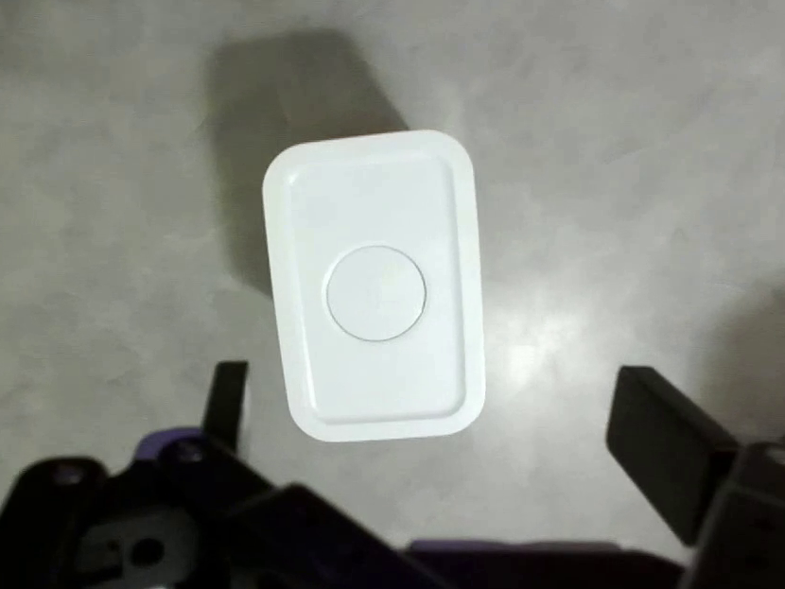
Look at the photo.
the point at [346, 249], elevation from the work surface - 0.17m
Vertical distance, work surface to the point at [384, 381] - 0.17m
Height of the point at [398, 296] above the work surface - 0.17m
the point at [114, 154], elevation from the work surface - 0.00m
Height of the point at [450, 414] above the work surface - 0.17m
